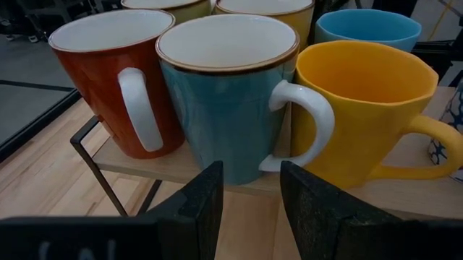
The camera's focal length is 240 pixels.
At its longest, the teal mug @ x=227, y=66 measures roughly thirteen centimetres.
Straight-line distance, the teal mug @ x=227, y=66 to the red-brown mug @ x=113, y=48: eight centimetres.
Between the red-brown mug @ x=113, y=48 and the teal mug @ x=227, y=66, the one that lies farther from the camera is the red-brown mug.
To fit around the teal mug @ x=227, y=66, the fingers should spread eight centimetres.
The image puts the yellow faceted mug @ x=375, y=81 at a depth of eighteen centimetres.
